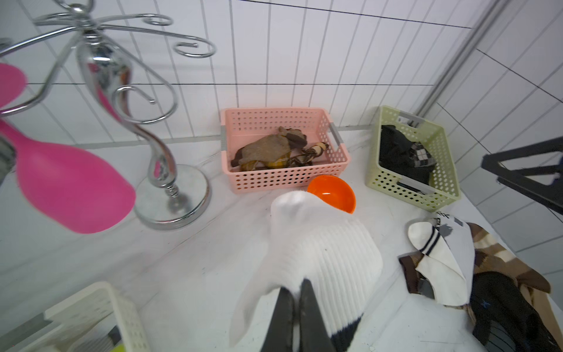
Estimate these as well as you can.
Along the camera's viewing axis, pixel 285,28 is 0.445 m out.
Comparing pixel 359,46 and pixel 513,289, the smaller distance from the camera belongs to pixel 513,289.
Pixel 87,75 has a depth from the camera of 0.218 m.
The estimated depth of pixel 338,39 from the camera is 0.496 m.
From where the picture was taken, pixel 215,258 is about 0.373 m away.
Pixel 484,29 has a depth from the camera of 0.548 m.
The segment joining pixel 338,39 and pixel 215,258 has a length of 0.549 m.
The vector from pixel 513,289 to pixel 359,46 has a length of 0.591 m.
